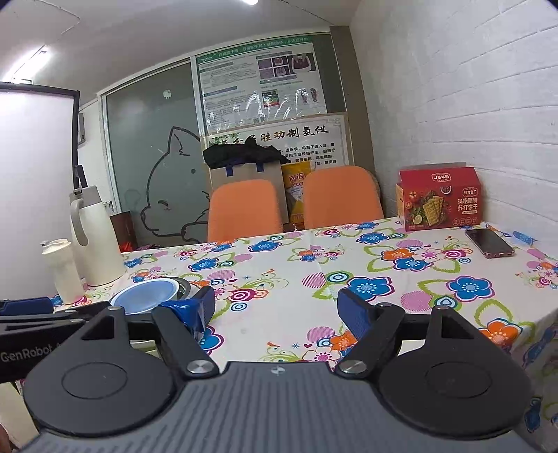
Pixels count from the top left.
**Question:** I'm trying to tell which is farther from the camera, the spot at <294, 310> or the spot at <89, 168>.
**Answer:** The spot at <89, 168>

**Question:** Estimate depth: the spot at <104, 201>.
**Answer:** 179.3 centimeters

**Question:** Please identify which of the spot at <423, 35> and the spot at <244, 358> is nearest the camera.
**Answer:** The spot at <244, 358>

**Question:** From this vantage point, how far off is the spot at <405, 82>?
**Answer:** 85.2 centimeters

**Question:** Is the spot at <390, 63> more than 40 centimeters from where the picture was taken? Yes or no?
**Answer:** Yes

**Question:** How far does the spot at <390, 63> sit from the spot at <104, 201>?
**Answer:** 219.0 centimeters

